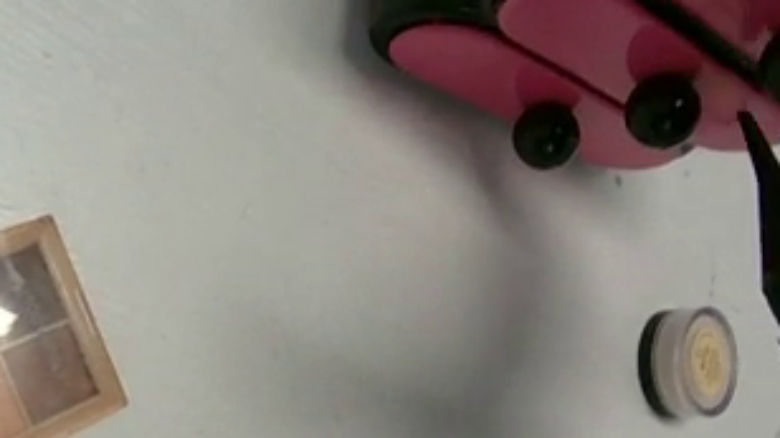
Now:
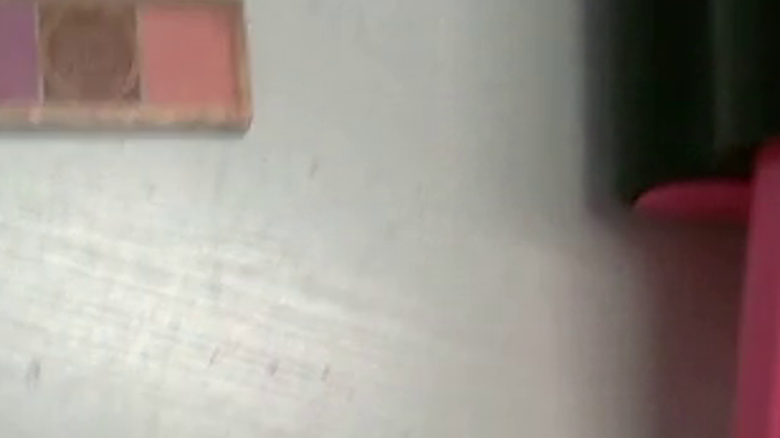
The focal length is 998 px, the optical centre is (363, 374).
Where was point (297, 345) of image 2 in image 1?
[73, 39]
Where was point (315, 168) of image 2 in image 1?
out of view
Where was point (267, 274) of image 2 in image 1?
out of view
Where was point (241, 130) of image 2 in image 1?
out of view
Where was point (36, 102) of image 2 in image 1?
out of view
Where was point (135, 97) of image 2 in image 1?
out of view
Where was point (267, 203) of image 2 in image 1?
out of view
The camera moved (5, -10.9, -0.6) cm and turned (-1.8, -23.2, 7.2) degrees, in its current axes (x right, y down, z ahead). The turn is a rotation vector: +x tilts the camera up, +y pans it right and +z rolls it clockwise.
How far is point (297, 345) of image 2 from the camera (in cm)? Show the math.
Same point in image 1: (73, 39)
Lens distortion: small
Without the rotation = (73, 39) rotated by (1.8, 23.2, -7.2) degrees = (443, 31)
Disparity in y = 31 - 345 = -314 px
Pixels from centre = 31 - 374 = -343 px
Depth = (focal length * move down - pixels from centre * move ahead) / disparity = (998 * (-10.9) - (-343) * (-0.6)) / (-314) = (-10878.2 - 205.8) / (-314) = -11084 / (-314) = 35.3 cm
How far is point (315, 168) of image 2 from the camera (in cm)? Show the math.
Same point in image 1: out of view, so can't triangulate
Depth ≈ 35.6 cm
